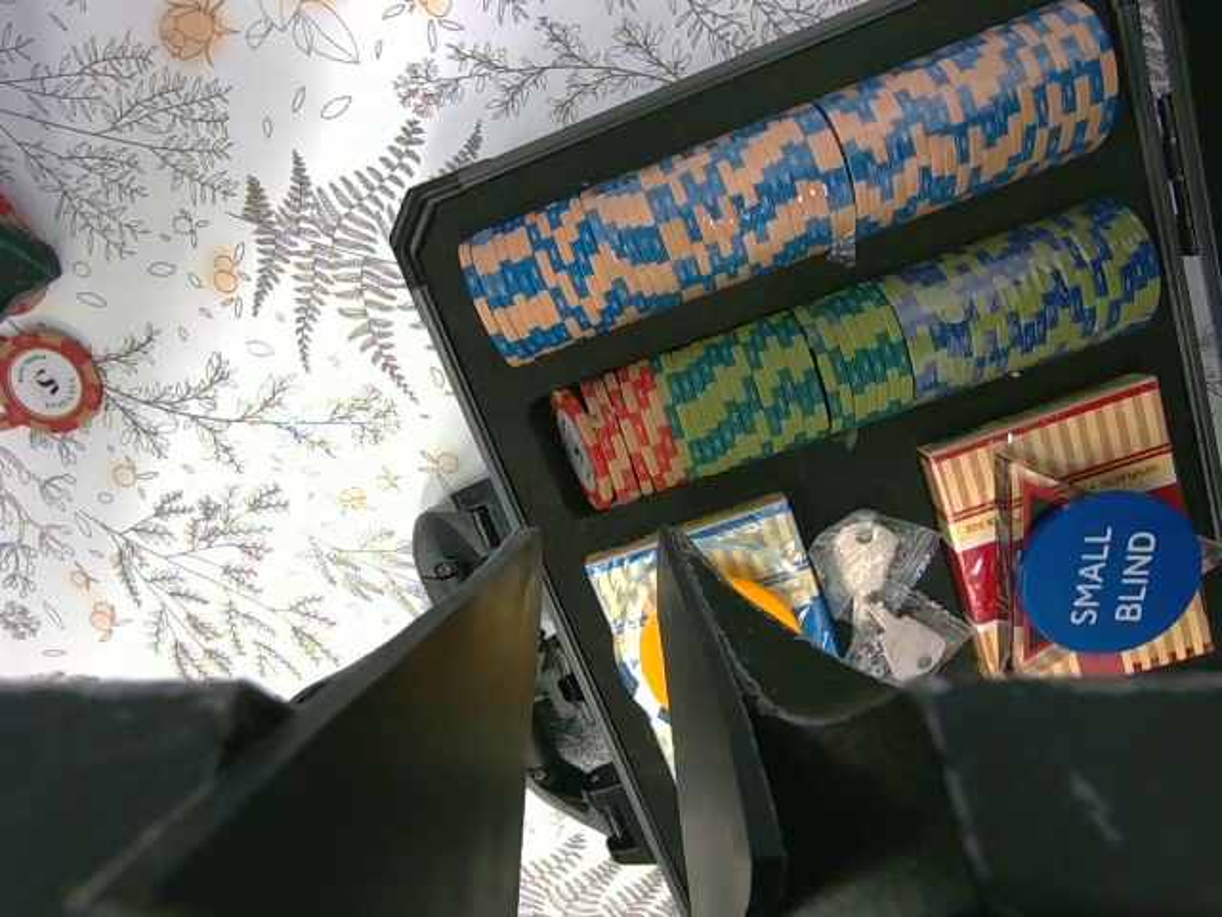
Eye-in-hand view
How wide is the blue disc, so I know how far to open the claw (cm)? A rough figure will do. 5 cm
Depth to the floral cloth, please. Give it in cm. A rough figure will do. 27 cm
